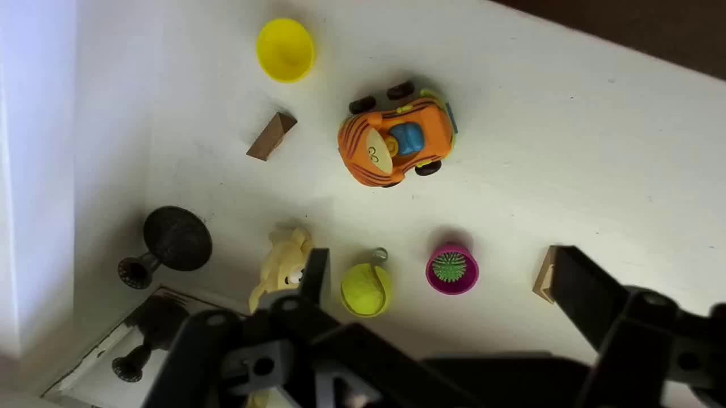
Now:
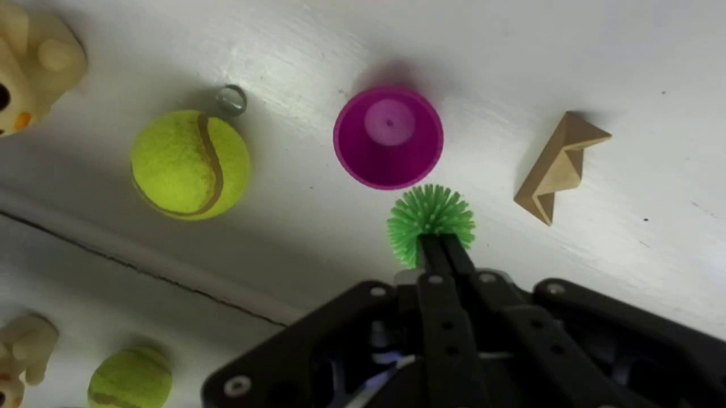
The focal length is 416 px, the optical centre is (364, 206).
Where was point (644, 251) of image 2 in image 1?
hidden
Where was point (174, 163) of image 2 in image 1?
[365, 292]
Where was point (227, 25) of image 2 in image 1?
[379, 224]
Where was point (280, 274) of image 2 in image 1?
[404, 344]
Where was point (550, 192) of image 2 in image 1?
[548, 287]
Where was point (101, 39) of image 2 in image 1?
[320, 235]
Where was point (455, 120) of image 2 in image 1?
[488, 256]
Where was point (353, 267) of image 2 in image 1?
[447, 336]
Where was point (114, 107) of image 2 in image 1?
hidden
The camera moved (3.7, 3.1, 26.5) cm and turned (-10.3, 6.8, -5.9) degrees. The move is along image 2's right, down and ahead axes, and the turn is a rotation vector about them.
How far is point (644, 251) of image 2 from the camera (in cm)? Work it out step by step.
In image 1: hidden, so can't triangulate
Depth by eye ≈ 28.2 cm
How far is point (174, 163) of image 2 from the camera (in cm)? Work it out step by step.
In image 1: (365, 292)
Lens distortion: small
Without the rotation = (365, 292) rotated by (10.3, -6.8, 5.9) degrees = (311, 214)
Disparity in x = 311 − 174 = 137 px
Pixels from centre = 311 − 364 = -53 px
Depth = (focal length × move right − pixels from centre × move ahead) / disparity = (416 × 3.7 − (-53) × 26.5) / 137 = (1539.2 − (-1404.5)) / 137 = 2943.7 / 137 = 21.5 cm
